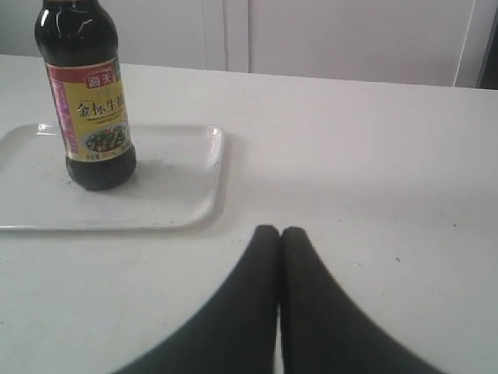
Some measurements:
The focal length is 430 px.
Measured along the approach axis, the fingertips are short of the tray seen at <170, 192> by 29.7 cm.
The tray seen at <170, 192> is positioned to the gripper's left.
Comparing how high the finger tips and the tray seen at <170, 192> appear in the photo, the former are lower.
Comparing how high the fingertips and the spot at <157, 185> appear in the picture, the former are lower.
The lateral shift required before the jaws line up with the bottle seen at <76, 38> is 16.7 cm to the left.
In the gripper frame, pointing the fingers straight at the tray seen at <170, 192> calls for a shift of 10.7 cm to the left and 13.0 cm down.
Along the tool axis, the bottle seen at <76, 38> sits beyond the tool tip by 27.5 cm.
